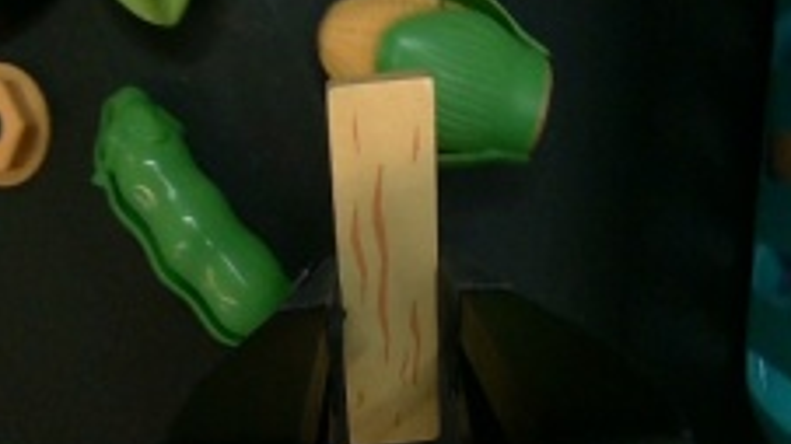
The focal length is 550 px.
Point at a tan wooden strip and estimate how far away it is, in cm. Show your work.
Position in the image: (379, 131)
Opposite edges: (342, 264), (437, 259)
Apparent size = sqrt((437 - 342)^2 + (264 - 259)^2) = 95 px
Actual size ≈ 2.1 cm
Distance from the camera = focal length * actual size / apparent size = 550 * 2.1 / 95 = 12.2 cm
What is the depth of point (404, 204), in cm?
12.1
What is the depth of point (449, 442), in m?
0.217
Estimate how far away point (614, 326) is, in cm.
21.9
